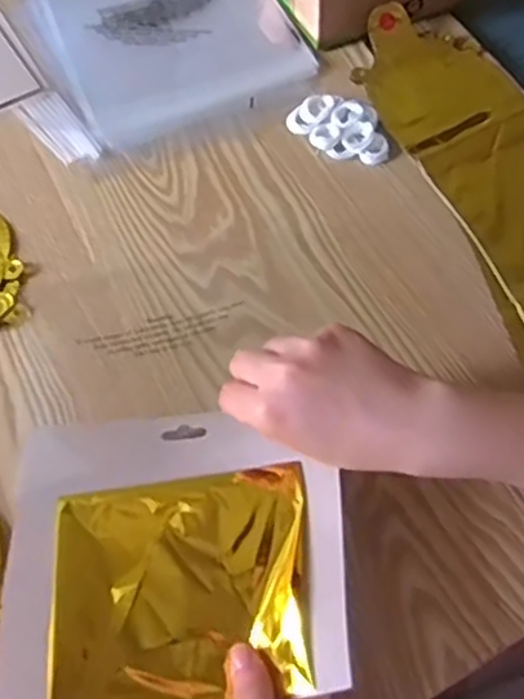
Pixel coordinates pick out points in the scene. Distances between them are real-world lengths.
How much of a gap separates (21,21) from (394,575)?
571mm

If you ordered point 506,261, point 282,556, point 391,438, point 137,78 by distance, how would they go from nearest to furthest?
point 391,438, point 282,556, point 506,261, point 137,78

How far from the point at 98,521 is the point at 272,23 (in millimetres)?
477

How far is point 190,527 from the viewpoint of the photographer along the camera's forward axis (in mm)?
449

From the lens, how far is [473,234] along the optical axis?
0.594m

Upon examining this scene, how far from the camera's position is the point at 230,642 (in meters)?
0.428

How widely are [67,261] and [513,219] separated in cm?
34.9

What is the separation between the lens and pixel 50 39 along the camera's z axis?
0.686 meters

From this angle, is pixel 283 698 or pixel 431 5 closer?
pixel 283 698

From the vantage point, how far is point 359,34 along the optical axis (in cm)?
67.6

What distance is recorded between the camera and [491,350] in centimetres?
54.6

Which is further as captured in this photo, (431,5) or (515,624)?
(431,5)

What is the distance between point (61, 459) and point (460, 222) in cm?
34.4

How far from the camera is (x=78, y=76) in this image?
0.665 m

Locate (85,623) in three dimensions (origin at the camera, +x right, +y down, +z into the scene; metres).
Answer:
(-0.089, 0.139, 0.416)

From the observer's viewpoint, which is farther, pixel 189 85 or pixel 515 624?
pixel 189 85

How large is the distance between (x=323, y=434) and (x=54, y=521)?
0.547 ft

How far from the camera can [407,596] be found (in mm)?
474

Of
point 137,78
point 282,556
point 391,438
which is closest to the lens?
point 391,438

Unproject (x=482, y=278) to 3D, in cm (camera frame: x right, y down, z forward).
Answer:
(16.6, -5.3, 57.4)

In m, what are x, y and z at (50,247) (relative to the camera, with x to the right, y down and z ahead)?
(-0.158, -0.077, 0.587)

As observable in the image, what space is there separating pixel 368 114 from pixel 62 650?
0.453 metres

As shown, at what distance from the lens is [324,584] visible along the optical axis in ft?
1.386
